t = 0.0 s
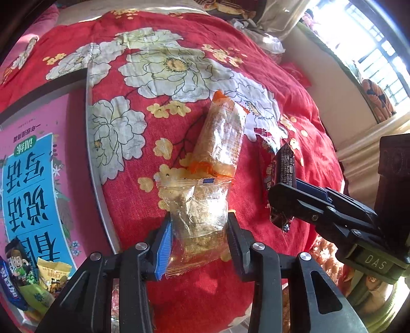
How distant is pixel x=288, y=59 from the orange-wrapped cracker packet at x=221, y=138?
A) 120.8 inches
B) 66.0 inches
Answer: B)
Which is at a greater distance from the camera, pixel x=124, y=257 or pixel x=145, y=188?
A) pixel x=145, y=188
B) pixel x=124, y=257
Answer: A)
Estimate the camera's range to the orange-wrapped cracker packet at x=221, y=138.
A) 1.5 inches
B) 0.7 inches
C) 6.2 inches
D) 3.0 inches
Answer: C)
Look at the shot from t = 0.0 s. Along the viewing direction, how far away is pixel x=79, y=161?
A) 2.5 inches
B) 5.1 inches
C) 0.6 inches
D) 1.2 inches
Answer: B)
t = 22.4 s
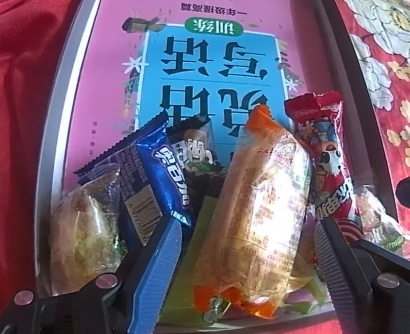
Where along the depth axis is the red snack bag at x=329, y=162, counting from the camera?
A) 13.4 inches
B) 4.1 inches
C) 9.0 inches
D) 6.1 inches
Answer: D)
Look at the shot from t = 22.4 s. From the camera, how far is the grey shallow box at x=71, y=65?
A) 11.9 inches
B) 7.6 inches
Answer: B)
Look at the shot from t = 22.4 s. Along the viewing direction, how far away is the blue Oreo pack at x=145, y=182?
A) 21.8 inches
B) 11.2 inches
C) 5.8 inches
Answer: C)
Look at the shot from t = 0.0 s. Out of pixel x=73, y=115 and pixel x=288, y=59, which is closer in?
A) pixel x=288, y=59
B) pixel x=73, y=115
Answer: B)
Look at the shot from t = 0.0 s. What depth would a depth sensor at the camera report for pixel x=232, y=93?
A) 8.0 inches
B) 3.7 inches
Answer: A)
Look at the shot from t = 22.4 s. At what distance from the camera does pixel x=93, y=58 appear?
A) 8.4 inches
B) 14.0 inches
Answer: A)
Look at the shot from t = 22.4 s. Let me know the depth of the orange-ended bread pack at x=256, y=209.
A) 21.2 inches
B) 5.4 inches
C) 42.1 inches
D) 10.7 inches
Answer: B)
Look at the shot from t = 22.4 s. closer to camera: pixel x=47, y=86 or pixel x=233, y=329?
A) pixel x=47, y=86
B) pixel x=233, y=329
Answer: B)
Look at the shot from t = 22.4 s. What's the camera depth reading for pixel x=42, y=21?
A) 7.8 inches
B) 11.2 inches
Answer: A)
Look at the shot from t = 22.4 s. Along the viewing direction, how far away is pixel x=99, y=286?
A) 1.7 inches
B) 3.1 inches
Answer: B)
